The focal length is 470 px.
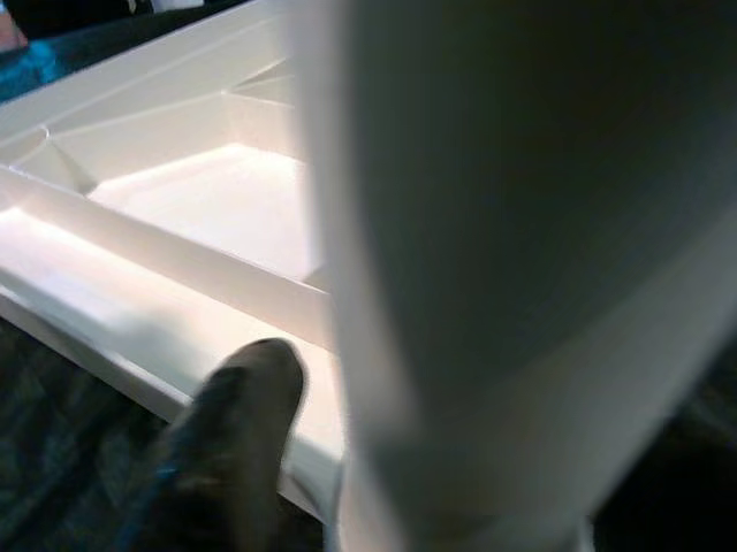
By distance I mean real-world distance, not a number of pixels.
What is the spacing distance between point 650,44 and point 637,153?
16 mm

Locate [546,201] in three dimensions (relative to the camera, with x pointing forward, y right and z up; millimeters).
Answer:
(68, 26, 10)

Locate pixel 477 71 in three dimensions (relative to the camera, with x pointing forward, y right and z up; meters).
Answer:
(0.061, 0.014, 0.026)

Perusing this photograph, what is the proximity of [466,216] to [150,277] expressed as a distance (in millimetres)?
153

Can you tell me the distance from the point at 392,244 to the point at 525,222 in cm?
2.2

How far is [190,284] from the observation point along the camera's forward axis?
17.5cm

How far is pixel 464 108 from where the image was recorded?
0.06m

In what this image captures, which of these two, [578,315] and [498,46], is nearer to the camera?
[498,46]

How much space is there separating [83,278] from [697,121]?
8.10 inches

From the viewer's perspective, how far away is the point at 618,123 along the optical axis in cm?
6.9

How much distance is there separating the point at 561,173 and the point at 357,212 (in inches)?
1.37

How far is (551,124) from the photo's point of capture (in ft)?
0.21

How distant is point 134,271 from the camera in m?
0.19

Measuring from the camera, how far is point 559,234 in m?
0.07

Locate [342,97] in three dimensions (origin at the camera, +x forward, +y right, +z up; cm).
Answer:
(8.4, -0.5, 3.1)

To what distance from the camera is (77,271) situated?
19.2cm

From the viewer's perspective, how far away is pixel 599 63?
65 mm

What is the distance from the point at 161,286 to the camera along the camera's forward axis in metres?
0.18
